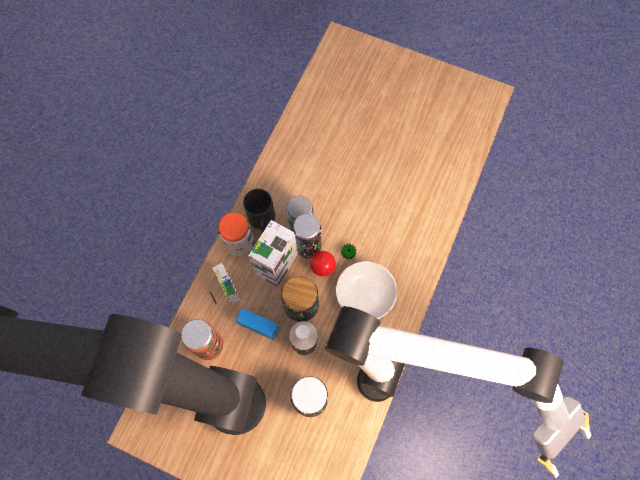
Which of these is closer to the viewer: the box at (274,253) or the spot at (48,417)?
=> box at (274,253)
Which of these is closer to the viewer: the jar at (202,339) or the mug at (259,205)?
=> jar
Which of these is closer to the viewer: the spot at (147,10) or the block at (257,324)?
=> block at (257,324)
